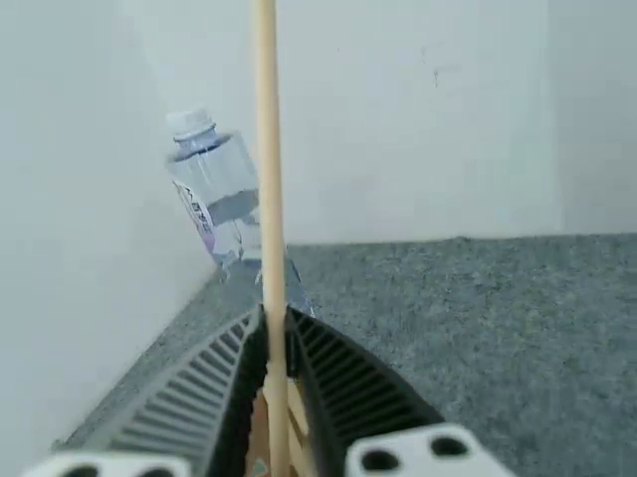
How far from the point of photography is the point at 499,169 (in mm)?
453

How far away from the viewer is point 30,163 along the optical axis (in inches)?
17.12

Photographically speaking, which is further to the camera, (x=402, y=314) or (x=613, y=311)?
(x=402, y=314)

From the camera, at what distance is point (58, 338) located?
17.73 inches

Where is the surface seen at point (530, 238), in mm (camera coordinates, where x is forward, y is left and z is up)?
(456, -216, 1)

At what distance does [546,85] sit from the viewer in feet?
1.283

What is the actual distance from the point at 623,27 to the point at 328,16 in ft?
0.816

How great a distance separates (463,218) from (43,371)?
456 millimetres

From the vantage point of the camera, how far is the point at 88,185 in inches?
19.34

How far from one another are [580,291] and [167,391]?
0.382 metres

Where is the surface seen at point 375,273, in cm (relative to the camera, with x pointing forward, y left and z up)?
(47.9, -6.3, -3.6)

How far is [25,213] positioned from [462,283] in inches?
16.55

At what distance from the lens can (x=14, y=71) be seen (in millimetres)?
426

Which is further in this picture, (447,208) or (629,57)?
(447,208)

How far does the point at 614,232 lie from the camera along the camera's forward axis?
1.414 ft

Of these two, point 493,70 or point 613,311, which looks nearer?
point 613,311

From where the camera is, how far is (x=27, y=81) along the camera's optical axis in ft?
1.433
